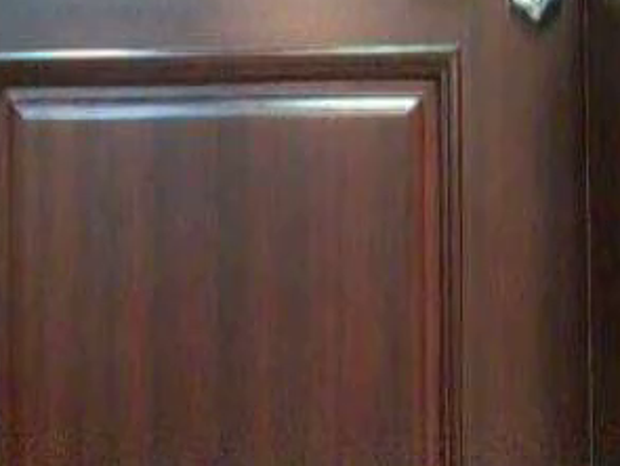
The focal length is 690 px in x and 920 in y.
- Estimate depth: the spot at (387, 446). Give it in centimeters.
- Depth: 61.8 cm.
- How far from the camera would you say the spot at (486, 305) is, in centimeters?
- The spot at (486, 305) sits about 62.8 cm away.
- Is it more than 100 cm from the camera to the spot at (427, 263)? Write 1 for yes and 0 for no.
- 0
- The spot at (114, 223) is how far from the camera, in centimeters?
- Roughly 61.6 cm from the viewpoint.
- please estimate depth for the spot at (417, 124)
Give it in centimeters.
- About 63.6 cm from the camera.
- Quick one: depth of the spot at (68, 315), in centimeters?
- Its depth is about 60.9 cm.
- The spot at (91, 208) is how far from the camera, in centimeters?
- The spot at (91, 208) sits about 61.6 cm away.
